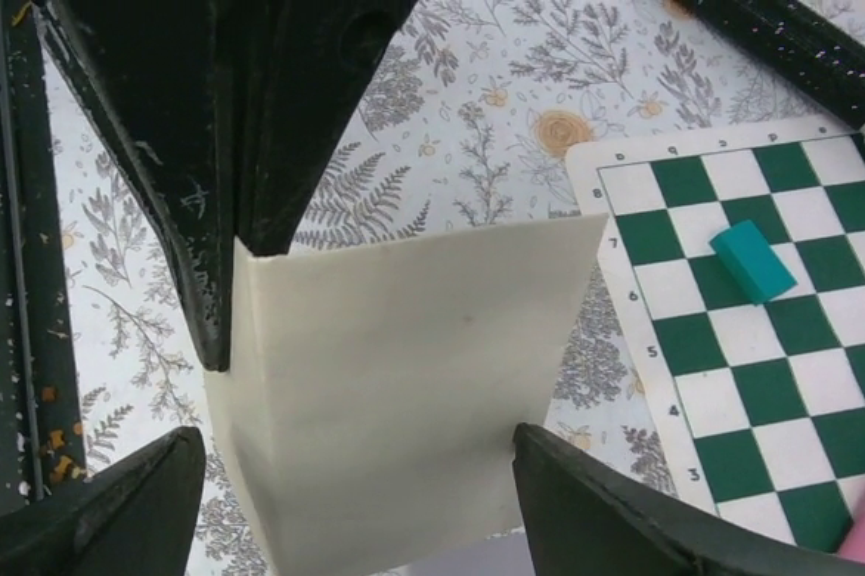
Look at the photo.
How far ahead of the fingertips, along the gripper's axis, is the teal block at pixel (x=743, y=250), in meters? 0.220 meters.
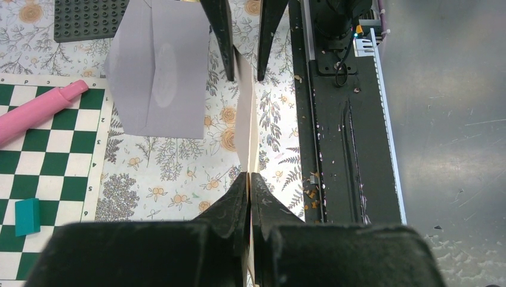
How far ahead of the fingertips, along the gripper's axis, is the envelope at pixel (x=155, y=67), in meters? 0.280 meters.
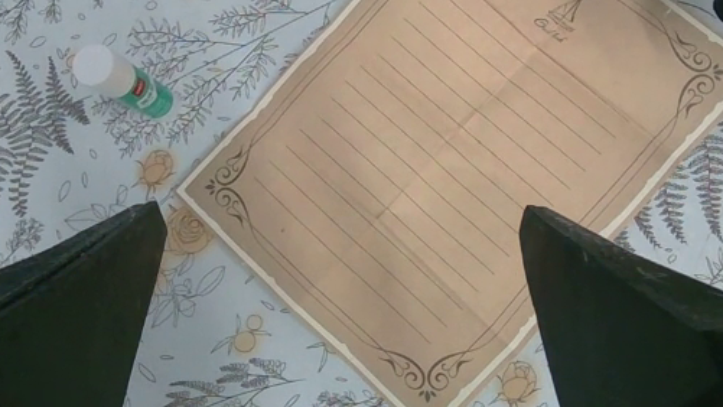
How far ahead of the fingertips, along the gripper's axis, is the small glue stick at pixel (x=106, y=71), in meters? 0.116 meters.
